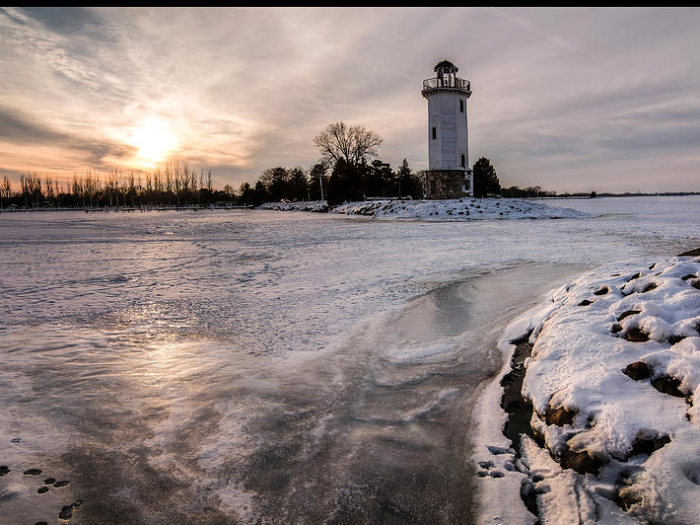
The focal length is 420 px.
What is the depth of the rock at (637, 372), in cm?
332.4
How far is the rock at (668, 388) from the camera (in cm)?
311.5
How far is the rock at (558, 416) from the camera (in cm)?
314.6
